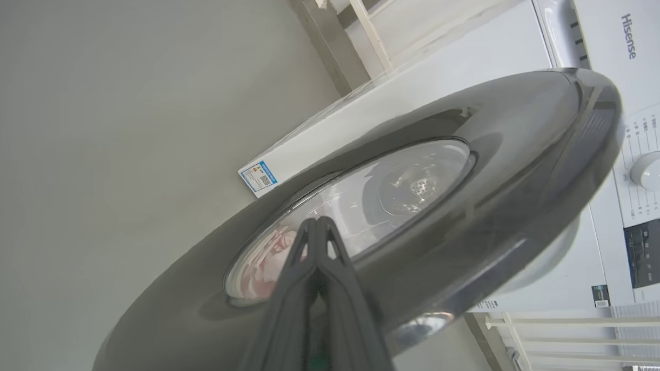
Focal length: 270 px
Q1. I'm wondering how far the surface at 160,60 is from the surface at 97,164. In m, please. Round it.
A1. 0.31

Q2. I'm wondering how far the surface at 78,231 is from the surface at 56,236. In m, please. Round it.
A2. 0.03

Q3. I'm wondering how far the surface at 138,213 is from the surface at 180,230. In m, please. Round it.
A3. 0.09

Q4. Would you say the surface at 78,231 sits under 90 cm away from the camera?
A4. Yes

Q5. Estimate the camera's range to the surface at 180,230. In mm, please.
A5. 577

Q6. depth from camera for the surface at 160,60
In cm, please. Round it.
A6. 62

